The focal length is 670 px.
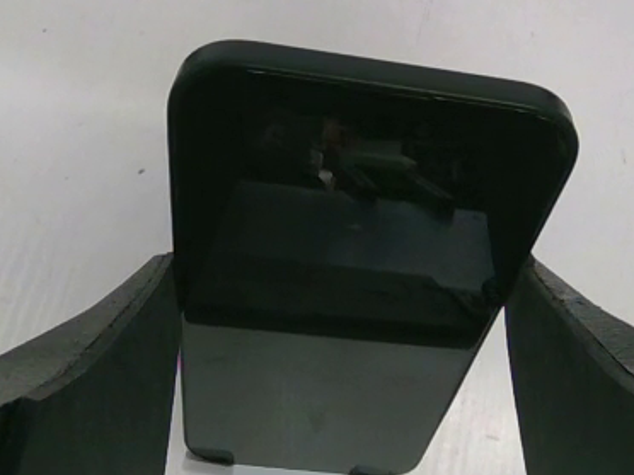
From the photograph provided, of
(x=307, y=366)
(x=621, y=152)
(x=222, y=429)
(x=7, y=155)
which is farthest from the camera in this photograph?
(x=621, y=152)

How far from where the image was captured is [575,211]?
287mm

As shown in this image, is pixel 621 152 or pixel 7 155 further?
pixel 621 152

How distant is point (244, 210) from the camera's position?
5.14 inches

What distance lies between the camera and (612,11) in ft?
0.986

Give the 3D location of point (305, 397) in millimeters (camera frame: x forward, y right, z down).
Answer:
(179, -3, 42)

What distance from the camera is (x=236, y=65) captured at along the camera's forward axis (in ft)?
0.352

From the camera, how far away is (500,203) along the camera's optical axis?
12.4cm

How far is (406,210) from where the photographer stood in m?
0.128

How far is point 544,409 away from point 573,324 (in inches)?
0.76

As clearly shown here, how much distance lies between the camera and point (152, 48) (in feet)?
0.922

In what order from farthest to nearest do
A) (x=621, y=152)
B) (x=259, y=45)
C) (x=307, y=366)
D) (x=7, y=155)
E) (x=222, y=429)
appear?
(x=621, y=152), (x=7, y=155), (x=222, y=429), (x=307, y=366), (x=259, y=45)

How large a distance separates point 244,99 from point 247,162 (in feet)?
0.045

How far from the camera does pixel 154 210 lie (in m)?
0.273

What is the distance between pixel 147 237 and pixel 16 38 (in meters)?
0.100

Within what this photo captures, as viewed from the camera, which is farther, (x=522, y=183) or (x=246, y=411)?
(x=246, y=411)

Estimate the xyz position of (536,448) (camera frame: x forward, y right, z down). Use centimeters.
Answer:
(11.7, 3.8, 3.7)

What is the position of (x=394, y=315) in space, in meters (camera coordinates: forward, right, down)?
(0.151, 0.018, 0.017)

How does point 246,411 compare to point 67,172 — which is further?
point 67,172

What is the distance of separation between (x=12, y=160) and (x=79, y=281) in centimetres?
5.6

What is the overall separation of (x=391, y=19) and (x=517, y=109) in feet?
0.650

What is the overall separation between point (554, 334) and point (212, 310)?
3.06 inches

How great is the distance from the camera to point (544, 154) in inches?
4.49
